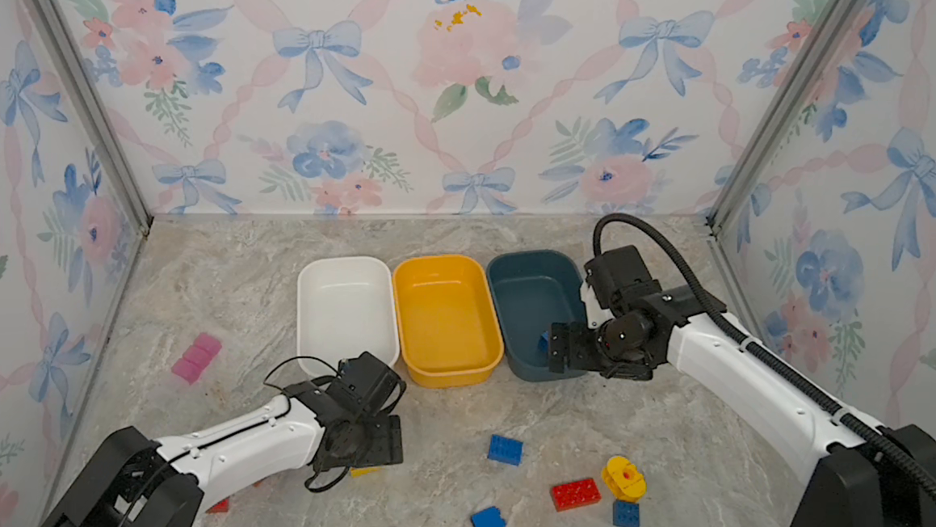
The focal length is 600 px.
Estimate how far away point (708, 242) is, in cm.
122.6
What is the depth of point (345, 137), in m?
1.12
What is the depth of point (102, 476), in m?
0.46
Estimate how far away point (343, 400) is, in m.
0.71
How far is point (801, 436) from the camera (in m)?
0.48
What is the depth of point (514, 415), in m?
0.97
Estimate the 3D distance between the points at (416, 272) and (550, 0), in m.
0.49
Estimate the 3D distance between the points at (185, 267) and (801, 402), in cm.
99.6
